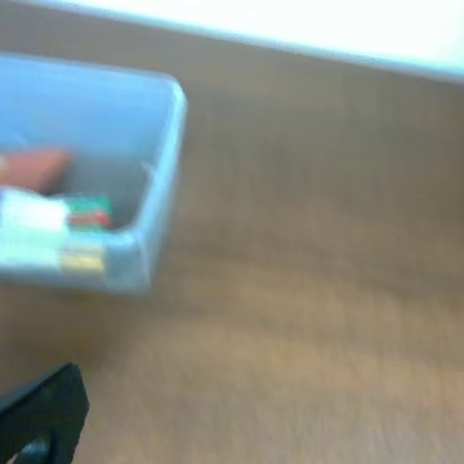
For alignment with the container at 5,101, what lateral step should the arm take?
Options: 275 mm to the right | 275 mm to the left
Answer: 275 mm to the left
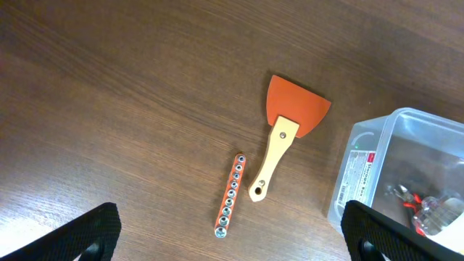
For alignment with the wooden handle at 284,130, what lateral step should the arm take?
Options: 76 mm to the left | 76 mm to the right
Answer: 76 mm to the right
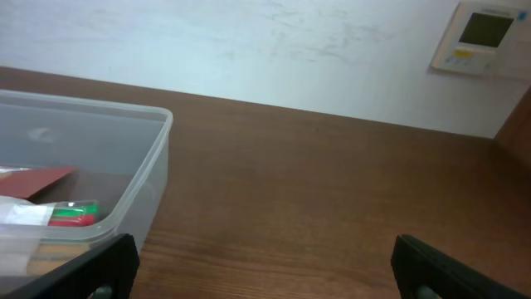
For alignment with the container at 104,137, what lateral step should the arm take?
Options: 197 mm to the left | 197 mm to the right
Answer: 197 mm to the left
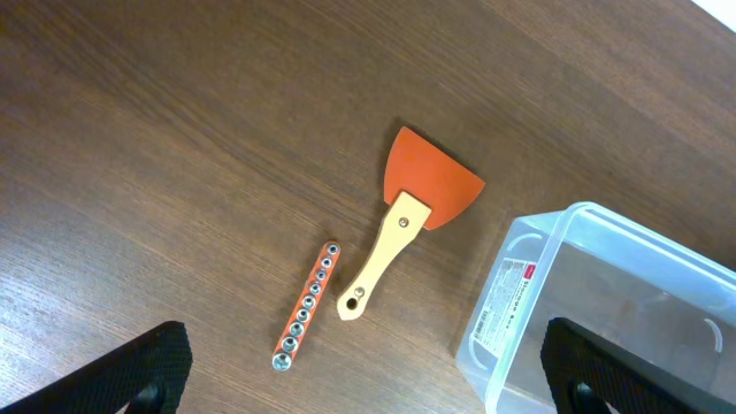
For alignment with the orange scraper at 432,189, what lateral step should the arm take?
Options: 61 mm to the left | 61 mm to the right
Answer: 61 mm to the right
